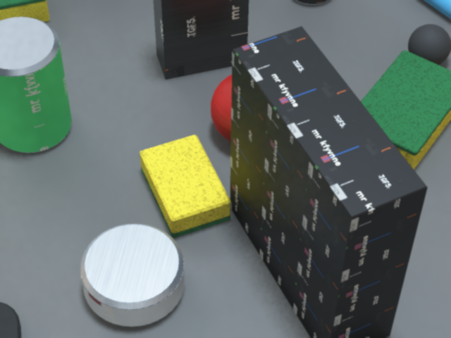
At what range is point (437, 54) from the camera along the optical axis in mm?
1017

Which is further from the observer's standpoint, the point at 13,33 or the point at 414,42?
the point at 414,42

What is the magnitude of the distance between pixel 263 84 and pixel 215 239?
0.20 meters

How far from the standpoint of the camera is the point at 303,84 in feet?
2.48

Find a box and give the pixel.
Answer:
(320, 189)

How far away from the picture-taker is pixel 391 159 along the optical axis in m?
0.71

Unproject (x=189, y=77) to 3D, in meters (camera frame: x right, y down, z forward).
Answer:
(-0.036, -0.091, 1.034)

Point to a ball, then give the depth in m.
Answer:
[430, 43], 1.014 m

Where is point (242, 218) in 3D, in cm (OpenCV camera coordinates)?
(1.5, 4.3, 90.6)

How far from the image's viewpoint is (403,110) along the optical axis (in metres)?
0.97

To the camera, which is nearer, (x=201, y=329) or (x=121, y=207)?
(x=201, y=329)

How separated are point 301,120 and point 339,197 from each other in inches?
2.84

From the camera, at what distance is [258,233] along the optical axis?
879mm

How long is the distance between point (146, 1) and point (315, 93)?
15.95 inches

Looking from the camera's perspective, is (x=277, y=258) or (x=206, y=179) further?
(x=206, y=179)

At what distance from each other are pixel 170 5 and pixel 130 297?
28.6cm

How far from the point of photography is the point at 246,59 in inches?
30.39

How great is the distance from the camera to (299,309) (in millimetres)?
846

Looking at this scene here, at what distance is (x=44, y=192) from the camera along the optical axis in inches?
37.04
